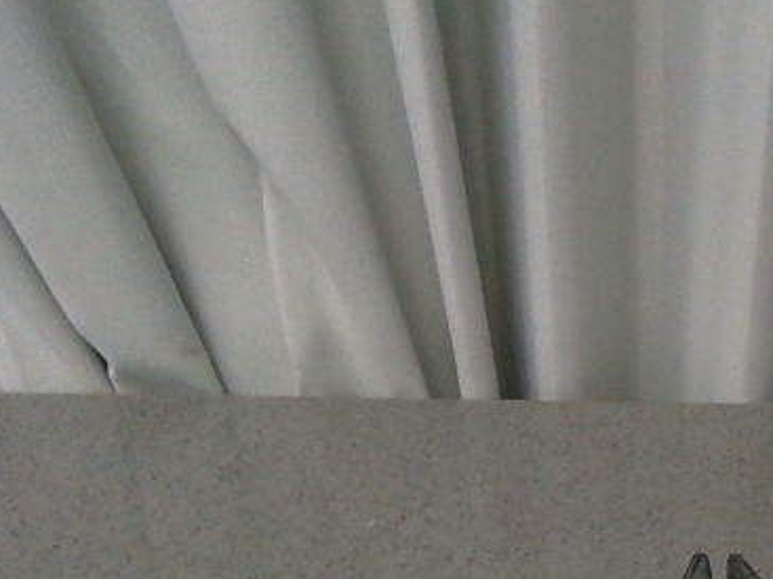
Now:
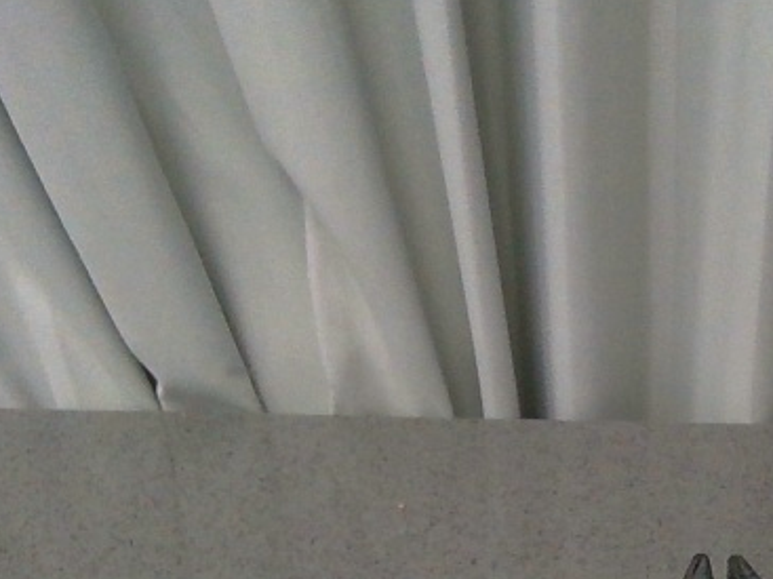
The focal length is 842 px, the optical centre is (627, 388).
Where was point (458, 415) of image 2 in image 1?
[432, 395]
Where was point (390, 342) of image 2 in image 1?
[358, 319]
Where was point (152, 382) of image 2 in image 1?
[103, 363]
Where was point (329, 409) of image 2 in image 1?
[294, 390]
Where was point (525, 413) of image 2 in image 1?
[505, 392]
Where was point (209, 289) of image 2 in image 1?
[161, 263]
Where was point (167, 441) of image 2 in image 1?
[120, 427]
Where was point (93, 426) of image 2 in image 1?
[41, 411]
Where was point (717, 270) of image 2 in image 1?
[708, 240]
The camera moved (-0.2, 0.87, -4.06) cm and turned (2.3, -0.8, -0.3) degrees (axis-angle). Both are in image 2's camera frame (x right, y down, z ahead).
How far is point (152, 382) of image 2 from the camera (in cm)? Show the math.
Same point in image 1: (103, 363)
Lens distortion: small
Without the rotation = (103, 363) rotated by (-2.3, 0.8, 0.3) degrees = (119, 394)
Parallax in x = 119 - 152 = -33 px
Pixels from centre = 119 - 627 = -508 px
Depth = (focal length × move right - pixels from centre × move ahead) / parallax = (842 × (-0.2) - (-508) × (-4.06)) / (-33) = (-168.4 - 2062.48) / (-33) = -2230.88 / (-33) = 67.6 cm
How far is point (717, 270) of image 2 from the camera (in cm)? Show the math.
Same point in image 1: (708, 240)
Lens distortion: small
Without the rotation = (708, 240) rotated by (-2.3, 0.8, 0.3) degrees = (720, 275)
Parallax in y = 275 - 270 = 5 px, too small to triangulate
Estimated depth ≈ 62.8 cm
